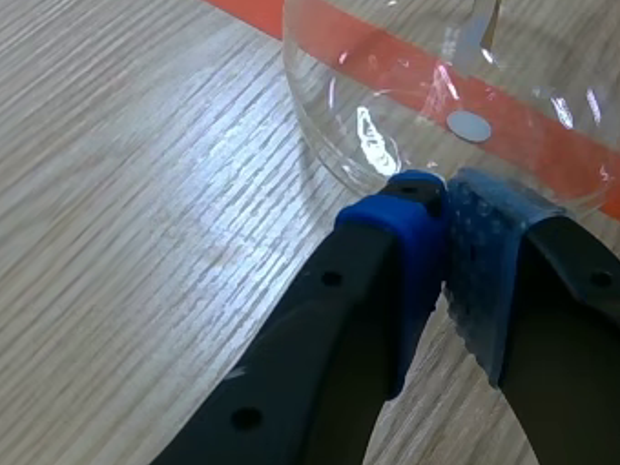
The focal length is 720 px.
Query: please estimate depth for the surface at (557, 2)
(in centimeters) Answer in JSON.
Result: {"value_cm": 20.9}
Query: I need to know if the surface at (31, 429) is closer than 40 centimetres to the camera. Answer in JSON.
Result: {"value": true}
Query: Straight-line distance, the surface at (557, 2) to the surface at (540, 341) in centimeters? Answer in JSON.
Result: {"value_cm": 14.8}
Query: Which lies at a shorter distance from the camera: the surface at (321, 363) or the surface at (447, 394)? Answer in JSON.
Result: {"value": "surface at (321, 363)"}
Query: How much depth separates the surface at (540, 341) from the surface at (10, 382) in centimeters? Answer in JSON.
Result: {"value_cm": 6.5}
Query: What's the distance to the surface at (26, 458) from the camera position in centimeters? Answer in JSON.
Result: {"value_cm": 15.4}
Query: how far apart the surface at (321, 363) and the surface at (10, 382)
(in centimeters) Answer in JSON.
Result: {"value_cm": 10.8}
